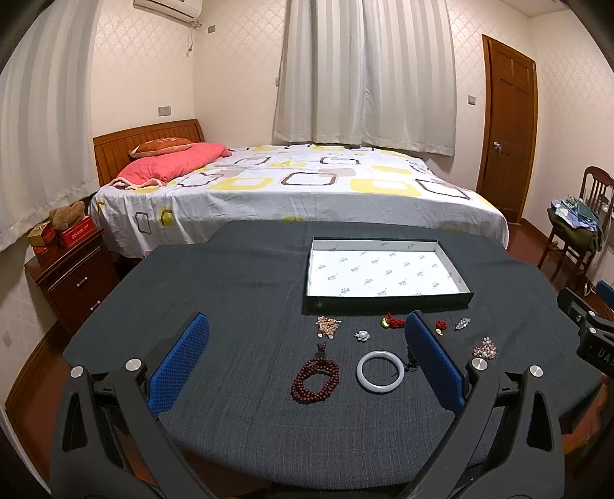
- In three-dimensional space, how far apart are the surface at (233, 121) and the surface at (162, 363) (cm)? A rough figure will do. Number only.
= 242
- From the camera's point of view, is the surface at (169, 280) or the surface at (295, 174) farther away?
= surface at (295, 174)
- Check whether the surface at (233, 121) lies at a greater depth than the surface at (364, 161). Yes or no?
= yes
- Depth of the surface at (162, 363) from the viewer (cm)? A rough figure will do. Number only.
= 7
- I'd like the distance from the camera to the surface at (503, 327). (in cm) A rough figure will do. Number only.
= 32
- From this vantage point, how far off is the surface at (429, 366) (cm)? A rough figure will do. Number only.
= 8
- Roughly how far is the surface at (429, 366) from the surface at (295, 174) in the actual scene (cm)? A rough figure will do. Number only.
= 102
